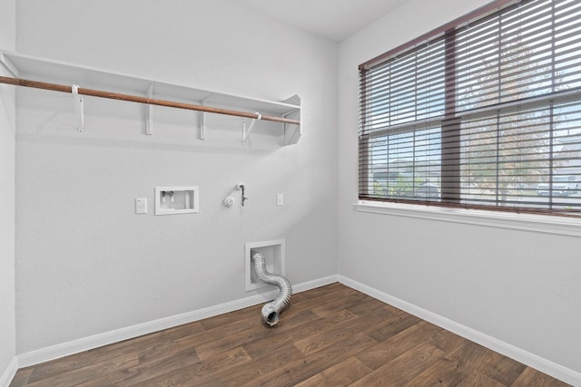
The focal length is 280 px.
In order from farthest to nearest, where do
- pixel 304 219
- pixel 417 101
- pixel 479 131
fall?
pixel 304 219 > pixel 417 101 > pixel 479 131

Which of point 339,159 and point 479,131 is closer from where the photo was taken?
point 479,131

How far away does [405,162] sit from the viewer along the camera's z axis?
2.47m

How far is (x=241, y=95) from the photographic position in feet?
7.20

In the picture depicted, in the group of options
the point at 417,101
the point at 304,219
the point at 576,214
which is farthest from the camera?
the point at 304,219

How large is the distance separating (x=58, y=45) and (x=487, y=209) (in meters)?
3.02

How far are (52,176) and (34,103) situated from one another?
443 millimetres

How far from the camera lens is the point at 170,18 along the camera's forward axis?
6.87 ft

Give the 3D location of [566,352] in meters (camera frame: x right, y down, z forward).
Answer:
(1.58, 0.91, 1.59)

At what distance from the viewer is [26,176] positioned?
169cm

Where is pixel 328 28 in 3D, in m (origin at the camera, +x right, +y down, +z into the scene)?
(0.37, -1.64, 2.77)

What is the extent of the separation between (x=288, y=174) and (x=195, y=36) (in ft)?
4.54

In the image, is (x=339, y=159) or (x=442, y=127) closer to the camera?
(x=442, y=127)

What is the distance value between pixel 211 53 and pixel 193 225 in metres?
1.41

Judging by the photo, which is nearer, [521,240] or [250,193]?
[521,240]

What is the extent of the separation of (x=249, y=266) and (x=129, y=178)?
1.20 meters

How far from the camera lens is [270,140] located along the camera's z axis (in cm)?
260

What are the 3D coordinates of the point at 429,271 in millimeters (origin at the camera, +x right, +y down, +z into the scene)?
(1129, 633, 2262)

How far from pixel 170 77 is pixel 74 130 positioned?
74 cm

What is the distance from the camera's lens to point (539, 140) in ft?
5.55

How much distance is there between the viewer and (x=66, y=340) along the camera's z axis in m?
1.81

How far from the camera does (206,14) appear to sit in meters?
2.24

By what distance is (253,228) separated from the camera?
2537 mm
